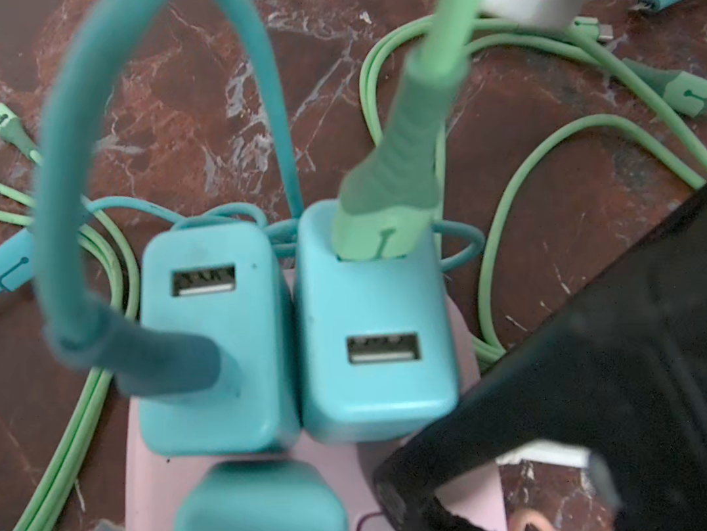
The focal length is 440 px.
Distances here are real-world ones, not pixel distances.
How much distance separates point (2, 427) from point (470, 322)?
169 millimetres

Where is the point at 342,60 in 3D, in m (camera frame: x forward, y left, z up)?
(0.198, 0.007, 0.080)

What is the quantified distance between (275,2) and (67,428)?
18.8 cm

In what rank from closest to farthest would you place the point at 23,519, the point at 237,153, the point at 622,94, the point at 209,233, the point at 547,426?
1. the point at 547,426
2. the point at 209,233
3. the point at 23,519
4. the point at 237,153
5. the point at 622,94

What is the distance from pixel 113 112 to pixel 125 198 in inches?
1.91

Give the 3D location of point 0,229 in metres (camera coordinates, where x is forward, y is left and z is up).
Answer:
(0.158, 0.143, 0.015)

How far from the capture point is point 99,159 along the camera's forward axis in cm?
17.2

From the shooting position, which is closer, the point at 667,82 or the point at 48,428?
the point at 48,428

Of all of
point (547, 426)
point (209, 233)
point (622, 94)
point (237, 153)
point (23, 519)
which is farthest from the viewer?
point (622, 94)

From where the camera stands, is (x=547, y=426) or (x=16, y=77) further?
(x=16, y=77)

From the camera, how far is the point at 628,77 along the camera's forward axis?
19.7 cm

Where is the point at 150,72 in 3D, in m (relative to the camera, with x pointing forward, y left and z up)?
(0.189, 0.091, 0.080)

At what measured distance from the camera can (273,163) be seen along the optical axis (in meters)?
0.178

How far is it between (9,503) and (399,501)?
0.130m

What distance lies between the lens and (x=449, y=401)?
0.077m

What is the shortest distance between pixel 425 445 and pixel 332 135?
0.425ft

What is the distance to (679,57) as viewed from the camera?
0.208 metres

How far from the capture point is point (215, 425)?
6.9 cm

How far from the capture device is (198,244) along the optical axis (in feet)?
0.266

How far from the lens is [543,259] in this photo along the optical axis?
0.568 ft

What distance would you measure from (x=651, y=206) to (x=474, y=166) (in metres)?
0.061

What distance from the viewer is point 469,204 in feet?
0.585

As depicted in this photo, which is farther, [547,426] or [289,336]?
[289,336]
